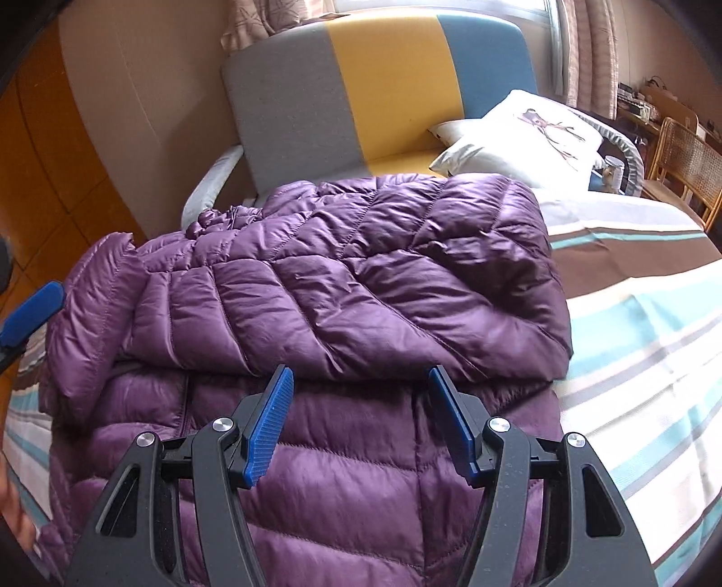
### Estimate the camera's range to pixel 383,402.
128 millimeters.

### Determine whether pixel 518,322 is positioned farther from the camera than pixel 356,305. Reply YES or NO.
NO.

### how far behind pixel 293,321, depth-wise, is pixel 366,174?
599 millimeters.

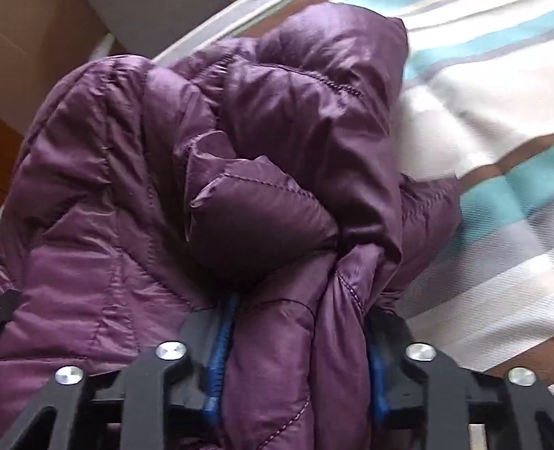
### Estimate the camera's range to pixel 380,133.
115 millimeters.

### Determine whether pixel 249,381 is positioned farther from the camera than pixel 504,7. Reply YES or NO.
NO.

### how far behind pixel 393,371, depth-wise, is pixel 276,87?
46 millimeters.

